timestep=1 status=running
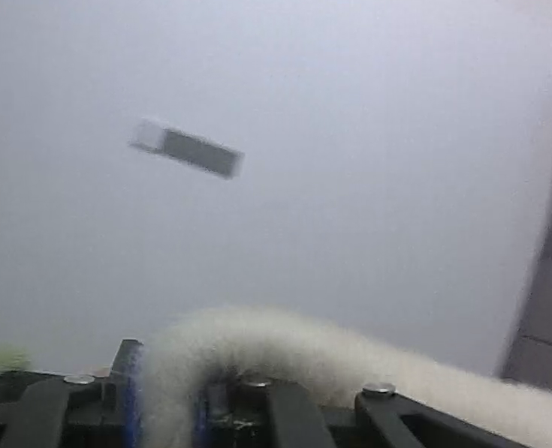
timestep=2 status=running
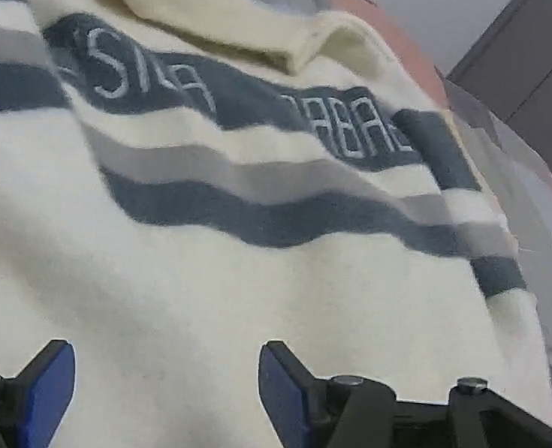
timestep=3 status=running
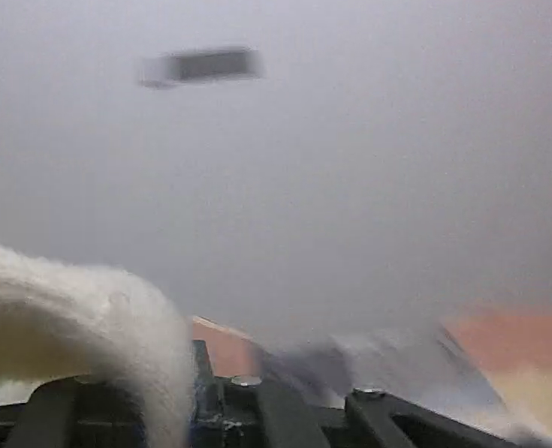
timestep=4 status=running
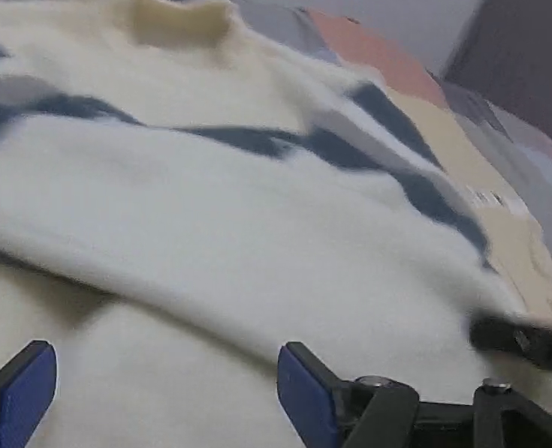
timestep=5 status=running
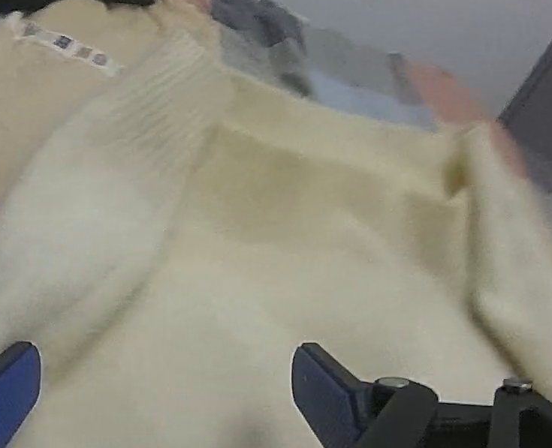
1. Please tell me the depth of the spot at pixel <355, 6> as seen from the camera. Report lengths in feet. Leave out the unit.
5.6
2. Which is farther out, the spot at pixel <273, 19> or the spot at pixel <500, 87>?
spot at pixel <500, 87>
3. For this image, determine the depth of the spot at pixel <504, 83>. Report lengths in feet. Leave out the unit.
6.3
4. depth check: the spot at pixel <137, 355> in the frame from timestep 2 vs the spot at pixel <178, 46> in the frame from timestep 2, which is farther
spot at pixel <178, 46> in the frame from timestep 2
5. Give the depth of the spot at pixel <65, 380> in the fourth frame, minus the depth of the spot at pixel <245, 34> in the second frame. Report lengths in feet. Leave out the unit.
-0.9
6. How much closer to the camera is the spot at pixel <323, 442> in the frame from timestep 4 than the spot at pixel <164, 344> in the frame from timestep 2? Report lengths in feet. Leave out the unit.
0.3
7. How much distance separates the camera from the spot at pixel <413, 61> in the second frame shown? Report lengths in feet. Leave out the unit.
2.5
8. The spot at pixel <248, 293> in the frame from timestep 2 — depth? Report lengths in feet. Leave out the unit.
0.9
